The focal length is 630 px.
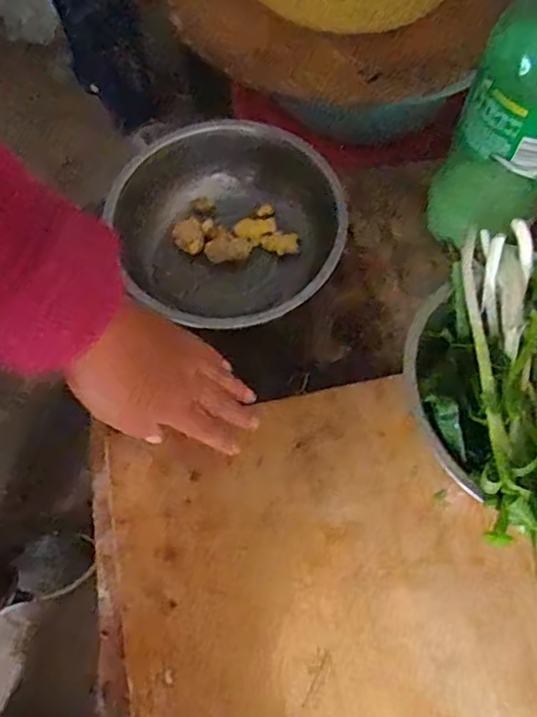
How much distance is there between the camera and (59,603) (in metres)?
1.143

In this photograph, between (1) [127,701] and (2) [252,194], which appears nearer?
(1) [127,701]

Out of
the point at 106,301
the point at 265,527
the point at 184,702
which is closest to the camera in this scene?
the point at 106,301

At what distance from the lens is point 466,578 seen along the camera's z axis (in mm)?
515

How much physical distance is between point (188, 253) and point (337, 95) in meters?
0.288

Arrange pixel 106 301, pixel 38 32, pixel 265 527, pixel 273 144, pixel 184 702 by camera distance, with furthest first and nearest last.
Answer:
pixel 38 32
pixel 273 144
pixel 265 527
pixel 184 702
pixel 106 301

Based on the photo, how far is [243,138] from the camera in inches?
25.26

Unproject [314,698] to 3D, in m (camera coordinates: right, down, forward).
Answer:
(0.034, 0.243, 0.485)

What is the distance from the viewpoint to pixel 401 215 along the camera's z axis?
67.2 cm

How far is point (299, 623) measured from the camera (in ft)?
1.648

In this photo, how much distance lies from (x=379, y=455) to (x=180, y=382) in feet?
0.614

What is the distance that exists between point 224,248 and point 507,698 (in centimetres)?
46.0

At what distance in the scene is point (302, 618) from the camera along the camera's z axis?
0.504 m

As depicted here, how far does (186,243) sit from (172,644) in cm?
37.5

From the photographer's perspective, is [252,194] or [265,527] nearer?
[265,527]

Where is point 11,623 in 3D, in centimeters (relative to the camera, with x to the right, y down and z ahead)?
(-43.5, 44.2, 112.4)

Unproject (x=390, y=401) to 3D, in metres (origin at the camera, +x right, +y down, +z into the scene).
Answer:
(0.108, 0.036, 0.563)

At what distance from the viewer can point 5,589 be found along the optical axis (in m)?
0.995

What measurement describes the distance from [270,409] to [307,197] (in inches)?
9.26

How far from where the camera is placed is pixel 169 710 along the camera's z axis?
1.580ft

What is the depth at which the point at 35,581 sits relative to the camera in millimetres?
1134

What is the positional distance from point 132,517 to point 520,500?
301 mm
